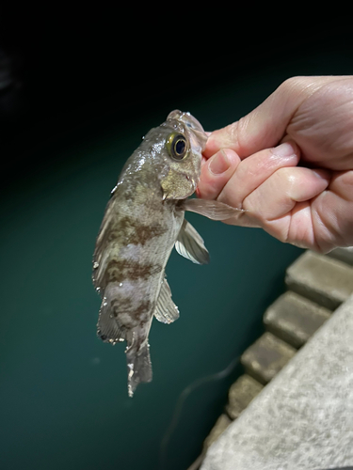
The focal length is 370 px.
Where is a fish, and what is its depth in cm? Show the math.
Position in the image: (149, 237)
Endpoints: (129, 395), (180, 113)
Apparent size = √((180 - 129)² + (395 - 113)²) = 287 px
Actual size ≈ 15.0 cm
Distance from the camera = focal length · actual size / apparent size = 370 · 15.0 / 287 = 19.3 cm
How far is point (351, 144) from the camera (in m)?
0.21
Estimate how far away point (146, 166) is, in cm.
19.3
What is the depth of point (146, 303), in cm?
19.9
